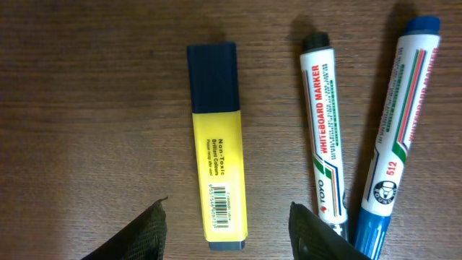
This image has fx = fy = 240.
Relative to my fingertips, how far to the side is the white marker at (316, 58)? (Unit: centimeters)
right: 4.2 cm
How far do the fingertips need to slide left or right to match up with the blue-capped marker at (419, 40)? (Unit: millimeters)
right: 89 mm
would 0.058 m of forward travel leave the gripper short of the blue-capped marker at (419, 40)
no
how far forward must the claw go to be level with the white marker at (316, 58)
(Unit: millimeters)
45 mm
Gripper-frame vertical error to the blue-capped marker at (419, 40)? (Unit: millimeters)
up: 64 mm
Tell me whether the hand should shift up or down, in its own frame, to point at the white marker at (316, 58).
up
